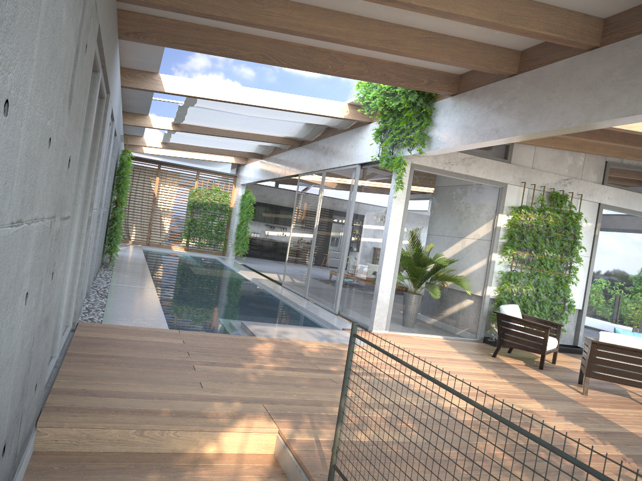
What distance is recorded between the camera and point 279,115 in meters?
10.2

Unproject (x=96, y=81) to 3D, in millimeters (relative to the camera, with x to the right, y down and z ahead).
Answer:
(-1835, -1298, 4540)

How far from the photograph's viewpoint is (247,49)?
6271 mm

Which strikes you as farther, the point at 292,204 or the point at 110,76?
the point at 292,204

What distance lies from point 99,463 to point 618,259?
9596 millimetres

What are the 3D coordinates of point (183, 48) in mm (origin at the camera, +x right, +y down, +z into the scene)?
(-1512, -2111, 6108)

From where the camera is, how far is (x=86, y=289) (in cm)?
763

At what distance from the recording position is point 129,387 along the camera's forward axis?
13.7ft

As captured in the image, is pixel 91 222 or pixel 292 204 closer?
pixel 91 222

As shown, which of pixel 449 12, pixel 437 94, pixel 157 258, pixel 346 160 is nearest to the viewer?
pixel 449 12

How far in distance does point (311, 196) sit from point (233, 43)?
20.5 ft

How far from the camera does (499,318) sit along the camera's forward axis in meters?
7.89

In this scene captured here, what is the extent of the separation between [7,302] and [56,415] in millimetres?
1929

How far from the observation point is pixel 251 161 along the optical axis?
62.6ft

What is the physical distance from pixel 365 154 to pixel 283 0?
4.71m

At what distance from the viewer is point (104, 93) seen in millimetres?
5399

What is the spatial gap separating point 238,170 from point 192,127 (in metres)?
8.31

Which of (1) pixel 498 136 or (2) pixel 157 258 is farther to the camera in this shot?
(2) pixel 157 258

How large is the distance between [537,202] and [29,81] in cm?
873

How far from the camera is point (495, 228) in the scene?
9151 millimetres

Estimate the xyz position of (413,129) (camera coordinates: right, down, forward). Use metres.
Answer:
(1.31, -1.58, 7.90)

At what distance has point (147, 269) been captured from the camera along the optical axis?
1239 centimetres

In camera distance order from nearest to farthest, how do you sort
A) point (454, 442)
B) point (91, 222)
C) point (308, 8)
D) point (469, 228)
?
point (454, 442), point (308, 8), point (91, 222), point (469, 228)
